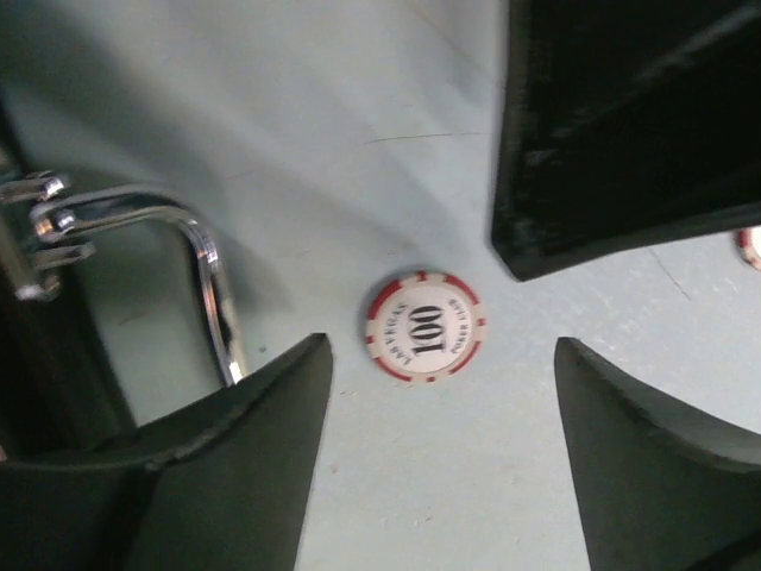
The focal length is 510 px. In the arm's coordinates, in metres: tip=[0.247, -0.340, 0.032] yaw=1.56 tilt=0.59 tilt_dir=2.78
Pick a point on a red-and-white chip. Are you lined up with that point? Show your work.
Red-and-white chip: pixel (425, 314)
Spot straight below the gripper: (424, 316)
Gap right in the picture ≈ 0.000 m
Gap up in the picture ≈ 0.001 m
Picture right, in the arm's axes = (cos(yaw), sin(yaw)) = (cos(1.56), sin(1.56)) = (0.011, 1.000)
Picture up, in the arm's axes = (-sin(yaw), cos(yaw)) = (-1.000, 0.011)
Move = gap right · picture right + gap up · picture up = 0.000 · (0.011, 1.000) + 0.001 · (-1.000, 0.011) = (-0.001, 0.000) m
Goal = tip + move = (0.247, -0.340) + (-0.001, 0.000) = (0.246, -0.340) m
Distance to move = √((-0.001)² + 0.000²) = 0.001 m
Lined up (within 0.02 m)? 0.001 < 0.02, so yes
